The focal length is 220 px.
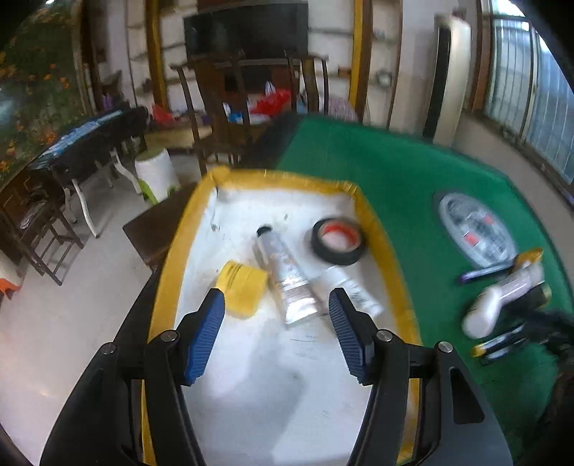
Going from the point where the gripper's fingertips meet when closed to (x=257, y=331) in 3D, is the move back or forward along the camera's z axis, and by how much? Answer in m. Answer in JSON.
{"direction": "forward", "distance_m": 0.027}

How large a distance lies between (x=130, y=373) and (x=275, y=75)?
2.24m

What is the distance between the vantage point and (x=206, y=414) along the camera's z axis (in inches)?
4.15

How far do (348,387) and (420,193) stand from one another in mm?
326

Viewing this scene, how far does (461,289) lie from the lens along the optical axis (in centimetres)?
18.3

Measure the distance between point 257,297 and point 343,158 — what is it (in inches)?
12.86

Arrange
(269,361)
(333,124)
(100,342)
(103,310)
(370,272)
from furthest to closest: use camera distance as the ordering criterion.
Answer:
1. (103,310)
2. (100,342)
3. (333,124)
4. (370,272)
5. (269,361)

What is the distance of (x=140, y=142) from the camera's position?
2.01 meters

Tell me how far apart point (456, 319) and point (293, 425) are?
7.38 inches

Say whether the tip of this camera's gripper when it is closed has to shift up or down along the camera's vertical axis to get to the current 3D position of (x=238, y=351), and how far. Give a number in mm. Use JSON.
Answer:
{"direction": "down", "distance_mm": 50}

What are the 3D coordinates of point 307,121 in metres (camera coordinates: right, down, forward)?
(0.088, -0.319, 0.554)

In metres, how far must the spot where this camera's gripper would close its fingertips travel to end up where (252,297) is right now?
0.04

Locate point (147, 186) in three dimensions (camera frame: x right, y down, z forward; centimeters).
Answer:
(-90.0, -34.8, 134.6)

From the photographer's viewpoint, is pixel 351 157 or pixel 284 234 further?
pixel 351 157

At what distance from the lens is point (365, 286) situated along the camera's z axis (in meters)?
0.19

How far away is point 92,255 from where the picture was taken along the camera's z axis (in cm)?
109.9

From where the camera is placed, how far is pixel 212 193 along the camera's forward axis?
23.7 centimetres

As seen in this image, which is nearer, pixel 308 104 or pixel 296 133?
pixel 296 133

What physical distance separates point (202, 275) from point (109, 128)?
4.757ft

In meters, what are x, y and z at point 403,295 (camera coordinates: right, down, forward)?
(0.103, 0.048, 0.152)

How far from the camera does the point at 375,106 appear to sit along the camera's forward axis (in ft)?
5.49

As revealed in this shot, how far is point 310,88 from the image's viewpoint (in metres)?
1.18

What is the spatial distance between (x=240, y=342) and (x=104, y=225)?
1.72m

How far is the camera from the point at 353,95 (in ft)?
5.40

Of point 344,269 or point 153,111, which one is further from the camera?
point 153,111

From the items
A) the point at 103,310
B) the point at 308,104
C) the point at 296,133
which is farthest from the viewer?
the point at 308,104

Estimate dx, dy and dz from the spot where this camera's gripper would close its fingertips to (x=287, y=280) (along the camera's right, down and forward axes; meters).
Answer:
(0.010, 0.002, 0.050)
